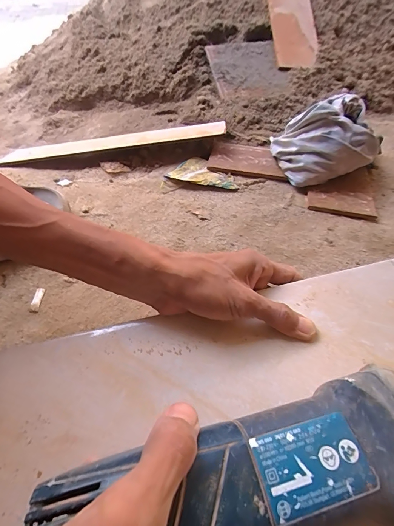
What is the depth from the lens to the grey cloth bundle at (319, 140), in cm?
53.7
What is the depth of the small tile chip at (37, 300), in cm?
41.1
